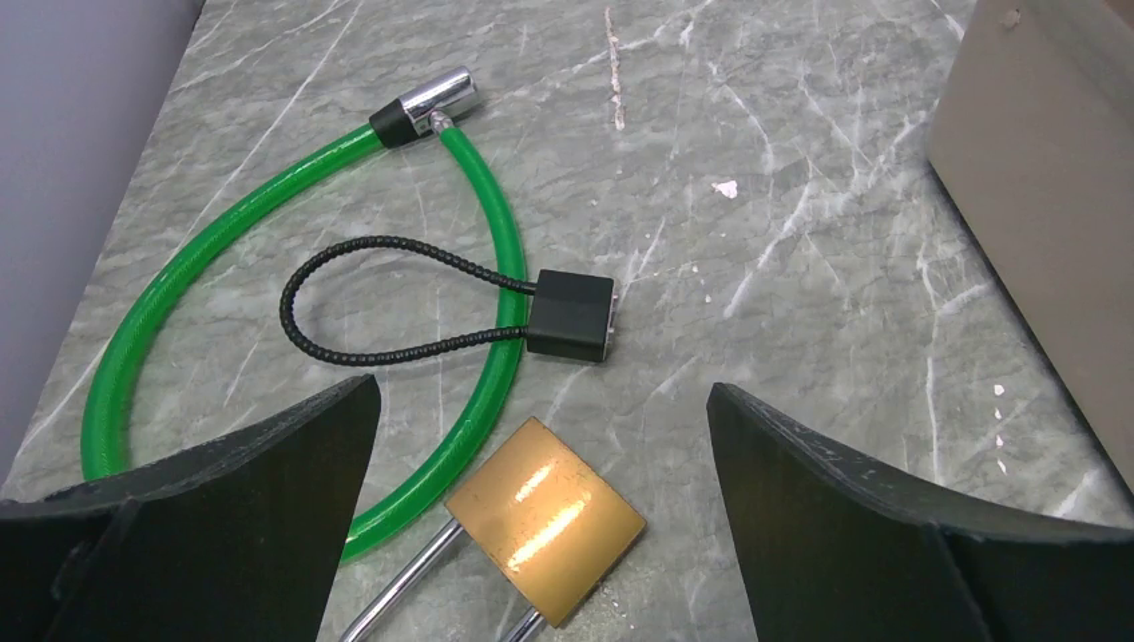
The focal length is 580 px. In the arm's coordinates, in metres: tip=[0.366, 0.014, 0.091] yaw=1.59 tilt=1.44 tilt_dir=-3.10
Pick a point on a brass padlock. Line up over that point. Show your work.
Brass padlock: at (544, 519)
Spot straight below the gripper: (569, 467)
Error right in the picture: about -0.008 m
Error up in the picture: about -0.017 m
Picture right, in the arm's axes = (cos(yaw), sin(yaw)) = (cos(1.59), sin(1.59)) = (-0.019, 1.000)
Picture up, in the arm's axes = (-sin(yaw), cos(yaw)) = (-1.000, -0.019)
Move = error right * picture right + error up * picture up = -0.008 * (-0.019, 1.000) + (-0.017) * (-1.000, -0.019) = (0.017, -0.008) m
New position = tip + move = (0.366, 0.014) + (0.017, -0.008) = (0.383, 0.006) m
Length of the move = sqrt(0.017^2 + (-0.008)^2) = 0.019 m
Lined up before moving (within 0.02 m)? 0.019 < 0.02, so yes
